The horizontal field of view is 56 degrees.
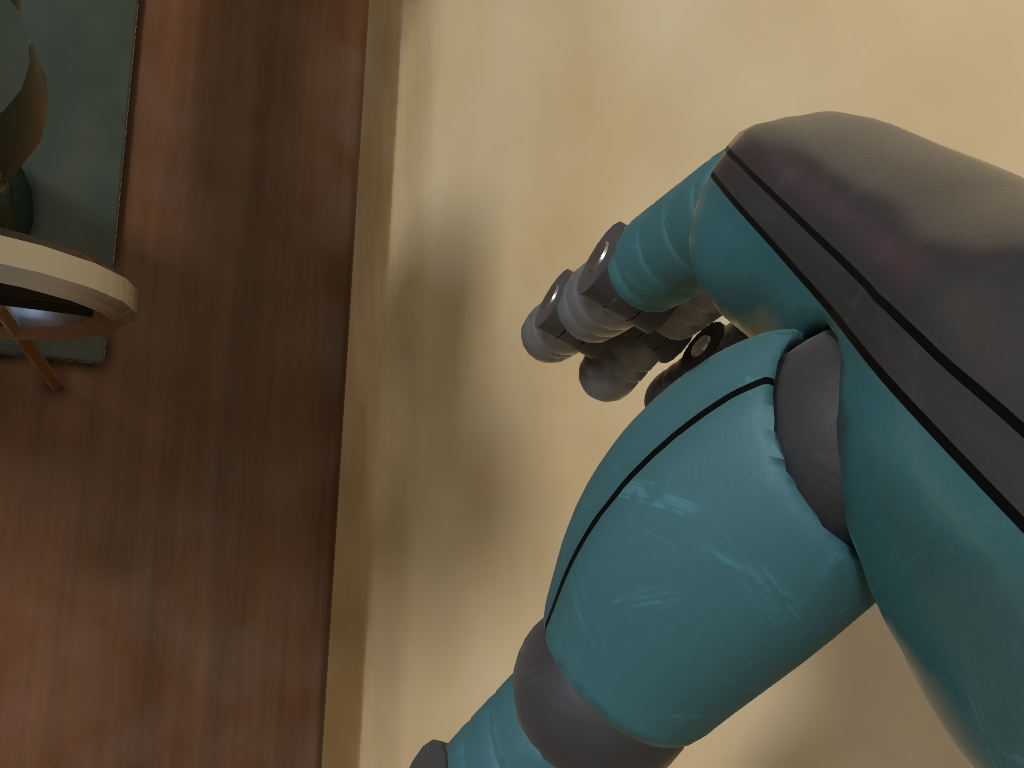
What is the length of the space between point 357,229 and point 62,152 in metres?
0.239

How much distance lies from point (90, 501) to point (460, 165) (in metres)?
0.279

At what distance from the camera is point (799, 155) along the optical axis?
0.112 metres

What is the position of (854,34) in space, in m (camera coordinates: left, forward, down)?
(-0.117, 0.327, -0.120)

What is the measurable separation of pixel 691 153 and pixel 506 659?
257 mm

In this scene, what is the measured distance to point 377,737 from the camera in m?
0.589

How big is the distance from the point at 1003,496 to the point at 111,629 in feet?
1.675

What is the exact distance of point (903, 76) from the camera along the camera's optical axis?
0.308 meters

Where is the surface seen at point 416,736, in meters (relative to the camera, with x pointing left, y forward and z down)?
(0.055, 0.546, 0.201)

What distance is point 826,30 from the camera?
338 millimetres

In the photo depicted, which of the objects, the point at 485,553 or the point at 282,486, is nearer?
the point at 485,553

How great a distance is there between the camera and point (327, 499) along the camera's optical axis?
1.852 ft

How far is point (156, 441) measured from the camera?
0.517 meters

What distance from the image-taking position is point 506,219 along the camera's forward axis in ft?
1.700

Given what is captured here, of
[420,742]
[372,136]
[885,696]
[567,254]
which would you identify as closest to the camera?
[885,696]

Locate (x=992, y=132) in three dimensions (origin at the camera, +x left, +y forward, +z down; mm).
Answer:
(-141, 280, -74)

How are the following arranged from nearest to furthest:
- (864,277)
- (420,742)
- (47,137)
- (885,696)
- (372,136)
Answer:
(864,277) < (885,696) < (47,137) < (420,742) < (372,136)

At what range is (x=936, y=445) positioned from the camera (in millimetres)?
68

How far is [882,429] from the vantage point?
0.241 ft

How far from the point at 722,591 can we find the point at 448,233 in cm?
50.1

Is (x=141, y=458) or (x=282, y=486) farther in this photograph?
(x=282, y=486)

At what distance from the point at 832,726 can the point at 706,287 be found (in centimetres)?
23.4

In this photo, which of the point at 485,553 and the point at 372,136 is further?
the point at 372,136
